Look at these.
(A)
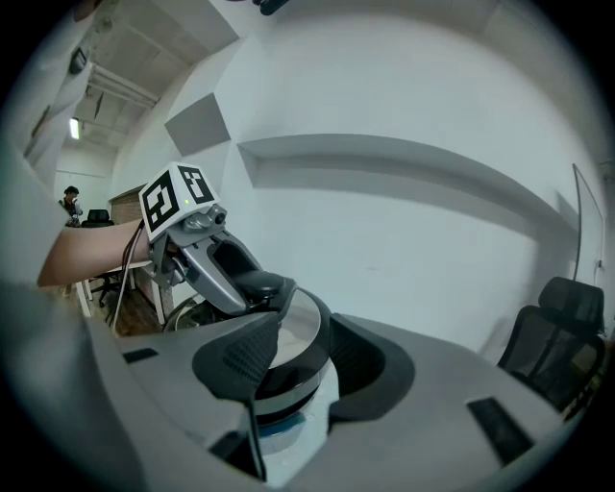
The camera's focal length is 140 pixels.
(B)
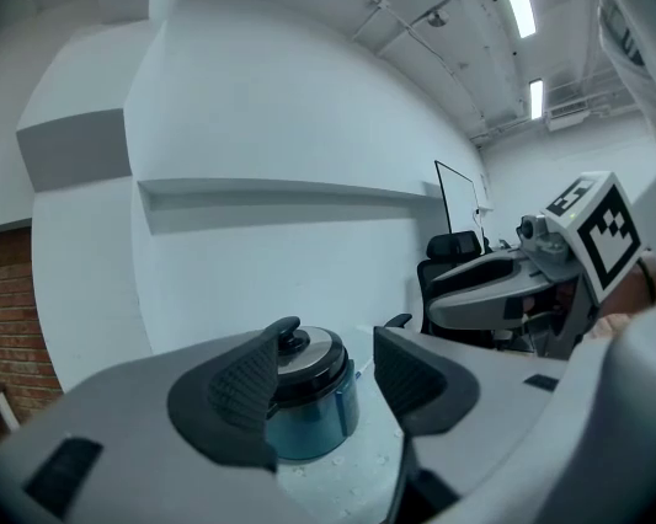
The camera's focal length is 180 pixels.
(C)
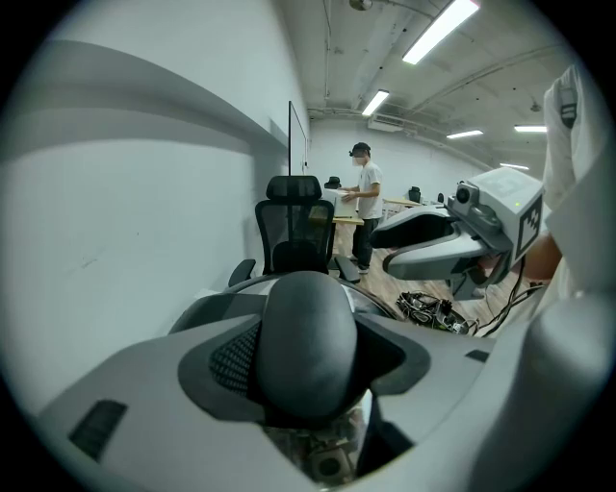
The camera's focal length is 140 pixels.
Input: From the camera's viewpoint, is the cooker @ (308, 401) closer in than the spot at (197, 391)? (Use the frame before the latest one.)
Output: no
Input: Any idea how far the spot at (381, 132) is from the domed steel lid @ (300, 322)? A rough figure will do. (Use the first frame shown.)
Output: Somewhere around 53 cm.
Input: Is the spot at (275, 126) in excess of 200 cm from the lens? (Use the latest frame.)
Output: no
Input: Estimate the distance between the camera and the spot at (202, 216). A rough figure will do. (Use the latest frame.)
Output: Maybe 58 cm.
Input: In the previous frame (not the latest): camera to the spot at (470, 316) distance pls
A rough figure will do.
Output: I'd estimate 12 cm.
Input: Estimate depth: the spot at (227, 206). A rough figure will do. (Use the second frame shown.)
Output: Its depth is about 68 cm.
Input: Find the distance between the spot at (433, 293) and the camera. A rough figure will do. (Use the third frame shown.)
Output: Approximately 141 cm.
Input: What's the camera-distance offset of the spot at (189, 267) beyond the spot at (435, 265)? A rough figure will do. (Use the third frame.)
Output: The spot at (189, 267) is farther by 41 cm.
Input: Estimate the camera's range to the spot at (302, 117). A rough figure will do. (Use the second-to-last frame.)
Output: About 71 cm from the camera.
